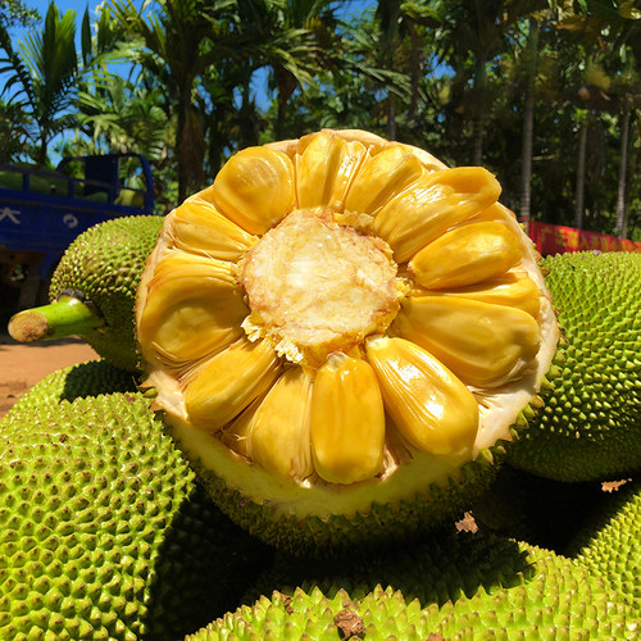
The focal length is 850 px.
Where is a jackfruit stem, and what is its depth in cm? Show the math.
Location: (55, 321)
Opposite edges: (8, 328), (99, 314)
Span in the image = √((99 − 8)² + (328 − 314)²) = 92 px
Physical span ≈ 8.0 cm
Depth = focal length × physical span / span in the image = 850 × 8.0 / 92 = 73.9 cm
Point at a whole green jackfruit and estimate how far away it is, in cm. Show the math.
Location: (96, 290)
Opposite edges: (58, 337), (145, 216)
Span in the image = √((145 − 58)² + (337 − 216)²) = 149 px
Physical span ≈ 14.2 cm
Depth = focal length × physical span / span in the image = 850 × 14.2 / 149 = 81.0 cm
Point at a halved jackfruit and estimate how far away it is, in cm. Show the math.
Location: (344, 337)
Opposite edges: (290, 549), (390, 145)
Span in the image = √((390 − 290)² + (549 − 145)²) = 416 px
Physical span ≈ 24.1 cm
Depth = focal length × physical span / span in the image = 850 × 24.1 / 416 = 49.2 cm
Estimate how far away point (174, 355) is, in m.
0.508
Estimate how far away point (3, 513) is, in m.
0.518
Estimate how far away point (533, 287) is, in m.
0.494
